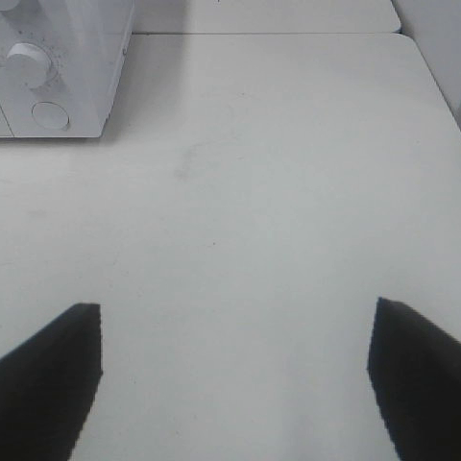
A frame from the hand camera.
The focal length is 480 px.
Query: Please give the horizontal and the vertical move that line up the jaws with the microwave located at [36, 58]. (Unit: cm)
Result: Relative to where the gripper currently aims, the microwave located at [36, 58] lies 17.0 centimeters to the left and 4.7 centimeters up.
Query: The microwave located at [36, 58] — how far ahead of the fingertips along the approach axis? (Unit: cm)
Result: The along-axis distance from the fingertips to the microwave located at [36, 58] works out to 35.1 centimeters.
